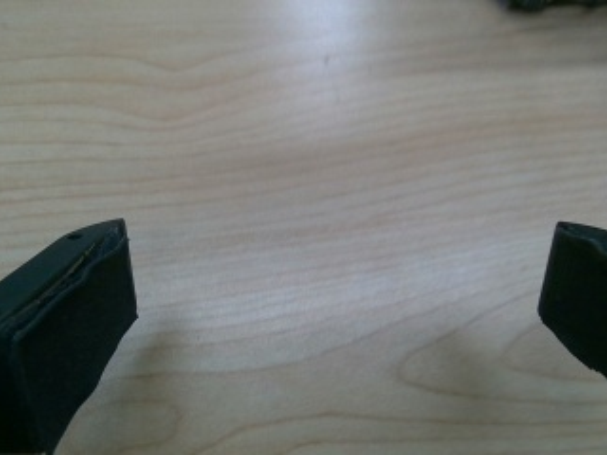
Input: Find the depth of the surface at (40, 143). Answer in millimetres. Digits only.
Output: 134
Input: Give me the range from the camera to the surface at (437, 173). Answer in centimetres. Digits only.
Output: 13.8
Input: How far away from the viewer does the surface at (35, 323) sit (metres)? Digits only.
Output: 0.056
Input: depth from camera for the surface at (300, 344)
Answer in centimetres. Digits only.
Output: 10.8
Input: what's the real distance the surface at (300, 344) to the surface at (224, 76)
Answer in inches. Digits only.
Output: 4.1
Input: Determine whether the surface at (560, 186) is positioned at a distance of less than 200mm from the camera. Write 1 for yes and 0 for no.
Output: 1
